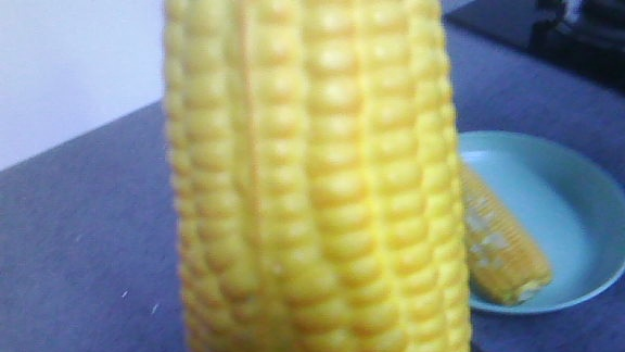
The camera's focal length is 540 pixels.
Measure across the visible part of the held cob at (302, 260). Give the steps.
Real size ≈ 4.7 cm
Endpoints: (181, 266), (466, 253)
Size in the image = √((466 − 181)² + (266 − 253)²) = 285 px
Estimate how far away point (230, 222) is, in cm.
7.8
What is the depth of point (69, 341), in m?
0.418
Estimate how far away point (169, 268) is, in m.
0.455
